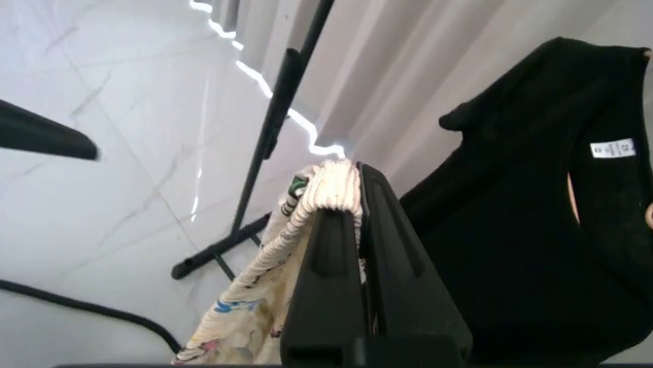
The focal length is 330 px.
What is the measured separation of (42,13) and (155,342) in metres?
1.406

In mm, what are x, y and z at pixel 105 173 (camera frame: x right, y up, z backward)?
(-723, 34, -1078)

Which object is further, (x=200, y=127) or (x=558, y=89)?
(x=200, y=127)

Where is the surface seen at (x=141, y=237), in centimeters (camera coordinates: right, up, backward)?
(-56.6, -16.4, -101.2)

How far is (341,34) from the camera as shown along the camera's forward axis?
1.175 m

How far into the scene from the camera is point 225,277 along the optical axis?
104.1cm

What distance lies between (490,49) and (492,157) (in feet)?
1.955

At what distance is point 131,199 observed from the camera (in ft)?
3.489

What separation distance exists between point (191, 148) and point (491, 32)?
104.6 cm

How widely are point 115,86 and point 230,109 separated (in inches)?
17.08

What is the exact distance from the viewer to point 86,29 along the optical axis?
1374 mm

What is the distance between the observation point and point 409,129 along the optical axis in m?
1.145

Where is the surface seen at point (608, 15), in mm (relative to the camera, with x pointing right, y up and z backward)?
(593, 353, -692)

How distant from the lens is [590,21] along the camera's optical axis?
0.716m

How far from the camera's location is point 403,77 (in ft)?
3.570

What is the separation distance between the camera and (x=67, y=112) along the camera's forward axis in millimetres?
1141

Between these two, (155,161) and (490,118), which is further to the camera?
(155,161)

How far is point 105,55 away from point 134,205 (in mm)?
717

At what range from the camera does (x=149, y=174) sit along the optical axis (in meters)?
1.133

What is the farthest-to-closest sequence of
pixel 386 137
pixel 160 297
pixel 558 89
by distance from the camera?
pixel 386 137, pixel 160 297, pixel 558 89

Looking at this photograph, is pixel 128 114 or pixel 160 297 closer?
pixel 160 297

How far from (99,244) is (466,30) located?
1.204 m

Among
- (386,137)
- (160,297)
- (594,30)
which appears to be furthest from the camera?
(386,137)
